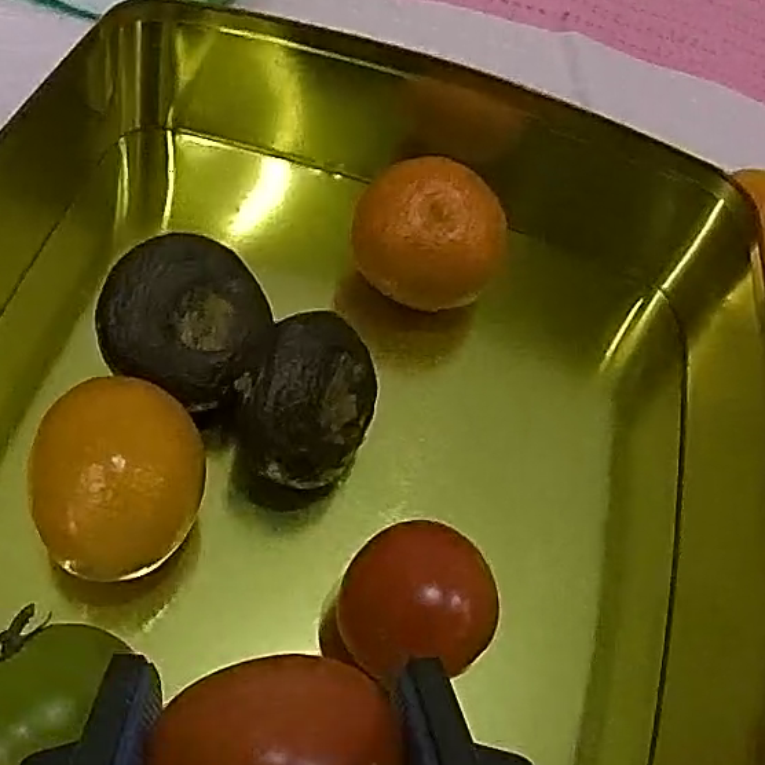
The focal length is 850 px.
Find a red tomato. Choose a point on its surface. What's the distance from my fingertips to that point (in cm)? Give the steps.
Where the fingertips would meet: at (277, 686), depth ≈ 13.1 cm
Red tomato: at (417, 595), depth ≈ 15.2 cm
Forward = object depth - fingertip depth = 15.2 - 13.1 = 2.1 cm
Right of the fingertips ≈ 2.6 cm
Down from the fingertips ≈ -1.1 cm
Straight-line distance = sqrt(forward^2 + right^2 + down^2) = sqrt(2.1^2 + 2.6^2 + (-1.1)^2) = 3.5 cm
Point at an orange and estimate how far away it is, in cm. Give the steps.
Position in the image: (119, 457)
Edges: (116, 376), (116, 579)
Apparent span = 579 - 376 = 203 px
True span ≈ 3.9 cm
Depth = focal length * true span / apparent span = 850 * 3.9 / 203 = 16.3 cm
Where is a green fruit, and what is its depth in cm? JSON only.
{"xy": [35, 687], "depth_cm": 13.1}
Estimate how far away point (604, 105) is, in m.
0.277
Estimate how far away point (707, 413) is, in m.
0.192
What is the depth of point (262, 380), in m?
0.167
